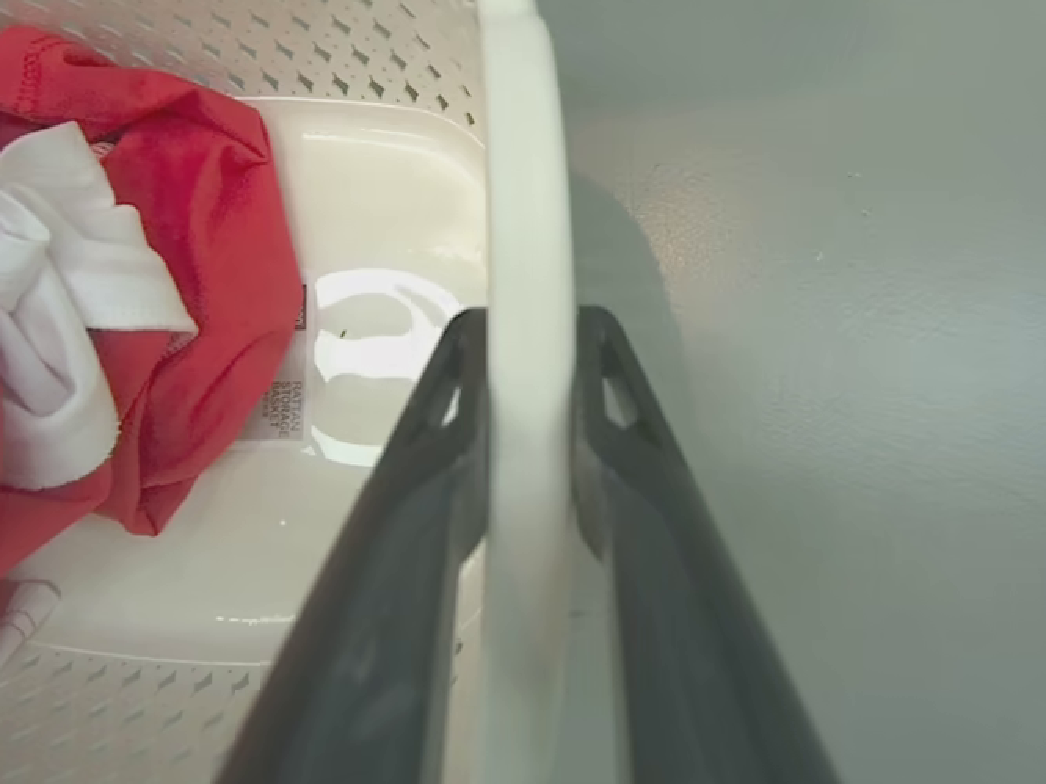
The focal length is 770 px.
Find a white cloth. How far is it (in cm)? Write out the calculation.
Position in the image: (55, 268)
Opposite edges: (25, 137), (111, 450)
Size in pixels = √((111 − 25)² + (450 − 137)²) = 325 px
Actual size ≈ 8.6 cm
Distance from the camera = focal length × actual size ÷ size in pixels = 770 × 8.6 ÷ 325 = 20.4 cm
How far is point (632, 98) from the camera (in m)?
0.28
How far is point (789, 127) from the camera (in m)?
0.27
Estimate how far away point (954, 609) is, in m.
0.24
